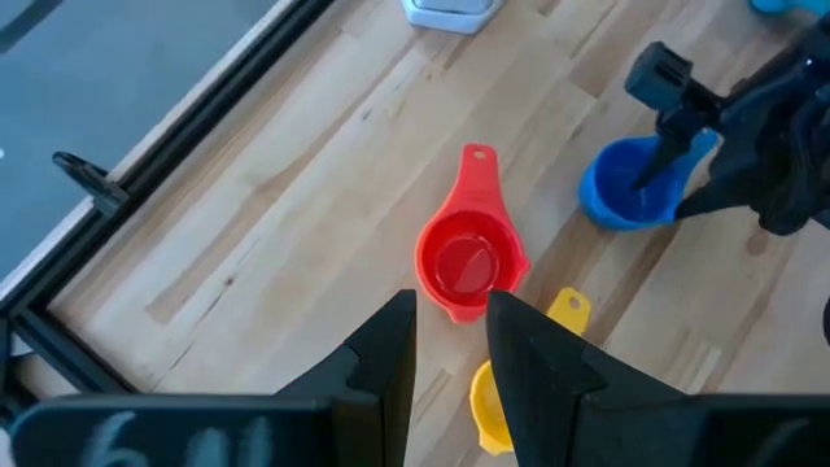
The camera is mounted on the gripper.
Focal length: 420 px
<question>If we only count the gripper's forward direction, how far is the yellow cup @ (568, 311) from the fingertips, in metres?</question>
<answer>0.202 m</answer>
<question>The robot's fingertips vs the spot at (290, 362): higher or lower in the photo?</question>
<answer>higher</answer>
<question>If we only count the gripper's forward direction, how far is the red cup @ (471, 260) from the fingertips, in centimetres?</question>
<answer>24.1 cm</answer>
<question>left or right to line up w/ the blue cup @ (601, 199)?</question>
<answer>right</answer>
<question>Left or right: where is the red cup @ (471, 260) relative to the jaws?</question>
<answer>right</answer>
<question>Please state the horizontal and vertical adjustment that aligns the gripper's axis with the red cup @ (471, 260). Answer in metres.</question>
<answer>right by 0.036 m, down by 0.088 m</answer>
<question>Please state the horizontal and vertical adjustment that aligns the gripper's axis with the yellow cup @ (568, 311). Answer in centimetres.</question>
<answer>right by 11.1 cm, down by 11.7 cm</answer>
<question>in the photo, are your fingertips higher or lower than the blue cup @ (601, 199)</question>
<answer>lower</answer>
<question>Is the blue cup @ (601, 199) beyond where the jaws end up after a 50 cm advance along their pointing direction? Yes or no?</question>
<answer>no</answer>
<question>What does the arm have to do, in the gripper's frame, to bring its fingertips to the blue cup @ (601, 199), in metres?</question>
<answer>right by 0.140 m, down by 0.033 m, forward by 0.238 m</answer>
